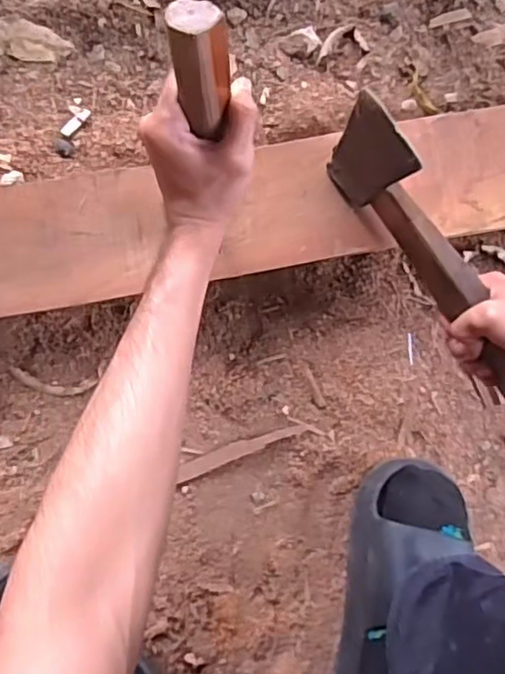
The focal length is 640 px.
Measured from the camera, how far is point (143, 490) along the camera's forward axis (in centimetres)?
36.5

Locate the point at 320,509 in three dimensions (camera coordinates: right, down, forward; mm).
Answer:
(65, 162, 648)

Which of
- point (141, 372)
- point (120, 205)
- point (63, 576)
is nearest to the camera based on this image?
point (63, 576)

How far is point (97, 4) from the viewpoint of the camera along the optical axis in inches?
25.21

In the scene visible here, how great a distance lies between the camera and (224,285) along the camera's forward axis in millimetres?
632

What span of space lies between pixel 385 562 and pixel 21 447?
345 mm

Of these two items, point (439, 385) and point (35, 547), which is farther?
point (439, 385)

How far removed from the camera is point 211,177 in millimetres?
424

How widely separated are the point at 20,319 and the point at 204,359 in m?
0.181

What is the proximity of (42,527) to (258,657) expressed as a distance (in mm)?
376

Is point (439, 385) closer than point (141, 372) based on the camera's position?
No

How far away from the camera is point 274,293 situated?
2.103 ft

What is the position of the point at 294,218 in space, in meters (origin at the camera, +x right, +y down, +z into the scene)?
(0.039, -0.111, 0.583)

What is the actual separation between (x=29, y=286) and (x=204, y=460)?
0.758ft

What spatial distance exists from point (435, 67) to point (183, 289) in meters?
0.418

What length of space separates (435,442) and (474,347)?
0.481 feet

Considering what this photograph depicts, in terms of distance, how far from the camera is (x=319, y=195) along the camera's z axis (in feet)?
1.917

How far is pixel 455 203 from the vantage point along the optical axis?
600 mm

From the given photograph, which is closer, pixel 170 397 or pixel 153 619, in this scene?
pixel 170 397

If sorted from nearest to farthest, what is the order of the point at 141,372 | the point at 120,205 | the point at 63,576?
1. the point at 63,576
2. the point at 141,372
3. the point at 120,205

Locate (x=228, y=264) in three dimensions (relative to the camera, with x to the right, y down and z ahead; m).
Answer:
(-0.022, -0.067, 0.571)

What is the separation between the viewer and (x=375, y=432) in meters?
0.647

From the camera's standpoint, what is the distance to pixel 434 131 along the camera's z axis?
1.943ft
